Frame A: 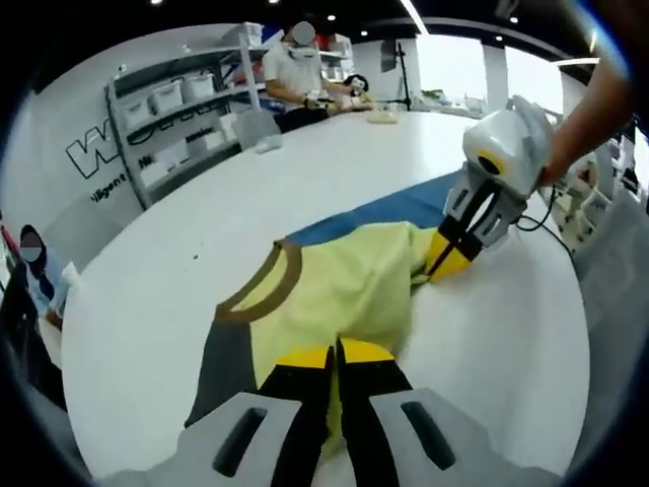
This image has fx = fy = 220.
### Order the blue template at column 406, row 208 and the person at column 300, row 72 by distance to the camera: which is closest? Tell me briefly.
That's the blue template.

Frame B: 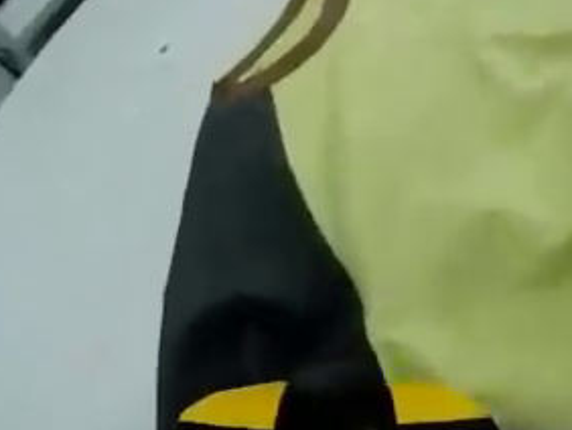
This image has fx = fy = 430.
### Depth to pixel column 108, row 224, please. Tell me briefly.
Somewhere near 28.0cm.

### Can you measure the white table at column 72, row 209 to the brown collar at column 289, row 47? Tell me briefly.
Roughly 21.1cm in a straight line.

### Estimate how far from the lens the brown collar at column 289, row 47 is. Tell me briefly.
Looks like 26.8cm.

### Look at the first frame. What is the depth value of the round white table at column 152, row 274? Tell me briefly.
It's about 29.6cm away.

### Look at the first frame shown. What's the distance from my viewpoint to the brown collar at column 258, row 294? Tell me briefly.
Its depth is about 23.0cm.

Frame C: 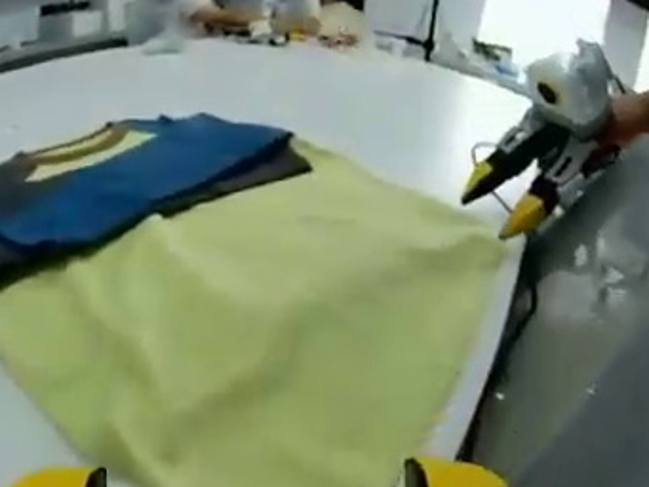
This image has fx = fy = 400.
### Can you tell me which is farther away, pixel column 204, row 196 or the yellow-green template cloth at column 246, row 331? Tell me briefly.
Pixel column 204, row 196 is the more distant one.

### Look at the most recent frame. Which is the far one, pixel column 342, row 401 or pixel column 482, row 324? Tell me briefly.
Pixel column 482, row 324 is further.

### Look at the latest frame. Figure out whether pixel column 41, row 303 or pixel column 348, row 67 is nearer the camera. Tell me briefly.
That's pixel column 41, row 303.

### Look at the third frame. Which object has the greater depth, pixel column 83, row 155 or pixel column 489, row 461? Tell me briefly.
Pixel column 83, row 155 is further away.

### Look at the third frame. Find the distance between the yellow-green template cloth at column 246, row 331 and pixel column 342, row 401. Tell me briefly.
It's about 6.0cm.

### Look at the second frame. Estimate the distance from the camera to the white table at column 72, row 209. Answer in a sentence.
The camera is 32.0cm from the white table at column 72, row 209.

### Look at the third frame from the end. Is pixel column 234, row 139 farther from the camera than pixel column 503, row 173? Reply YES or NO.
YES

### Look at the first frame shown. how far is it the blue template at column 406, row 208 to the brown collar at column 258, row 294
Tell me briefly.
Just about 25.1cm.

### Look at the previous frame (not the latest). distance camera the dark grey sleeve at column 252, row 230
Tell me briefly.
Depth: 20.4cm.

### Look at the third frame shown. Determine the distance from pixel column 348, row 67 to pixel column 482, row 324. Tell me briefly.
Around 98.9cm, point to point.

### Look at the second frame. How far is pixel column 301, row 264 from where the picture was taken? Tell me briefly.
It's about 17.9cm away.

